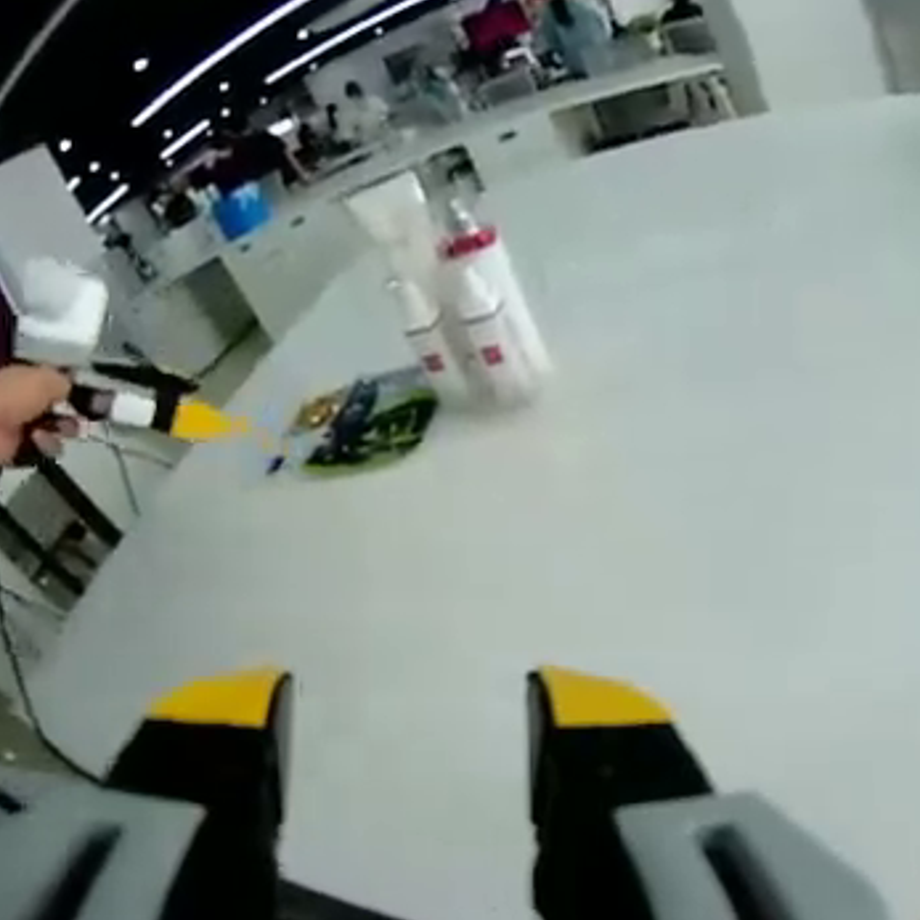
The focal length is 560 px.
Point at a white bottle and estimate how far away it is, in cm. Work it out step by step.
Position in the image: (420, 311)
Edge pixels: (405, 283), (456, 405)
Span in pixels = sqrt((456 - 405)^2 + (405 - 283)^2) = 132 px
True span: about 10.4 cm
Distance from the camera = focal length * true span / span in pixels = 560 * 10.4 / 132 = 44.1 cm
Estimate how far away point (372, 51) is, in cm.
473.3
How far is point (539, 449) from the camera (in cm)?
36.7
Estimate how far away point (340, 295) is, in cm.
90.8
